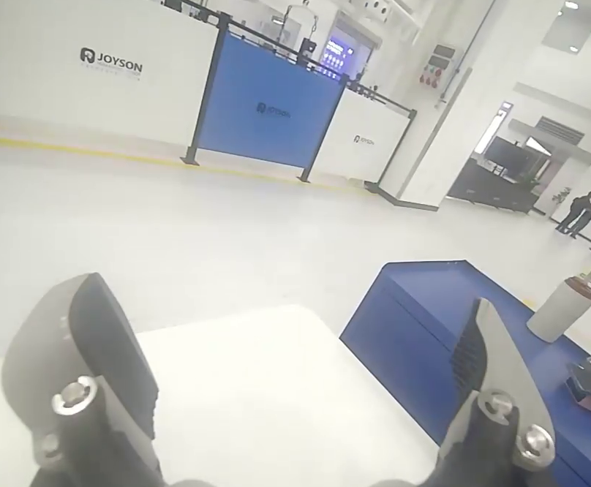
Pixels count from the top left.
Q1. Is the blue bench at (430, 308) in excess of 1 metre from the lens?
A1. No.

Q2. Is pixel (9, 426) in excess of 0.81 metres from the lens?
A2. No.

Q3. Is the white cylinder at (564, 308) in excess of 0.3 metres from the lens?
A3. Yes.

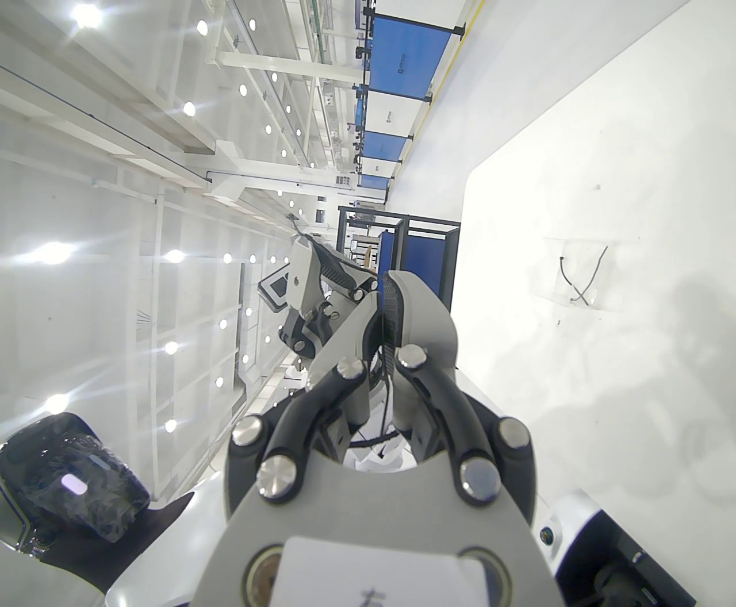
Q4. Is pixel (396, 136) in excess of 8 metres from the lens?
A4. No.

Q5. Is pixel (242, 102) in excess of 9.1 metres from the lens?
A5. No.

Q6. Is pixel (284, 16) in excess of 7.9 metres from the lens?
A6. No.

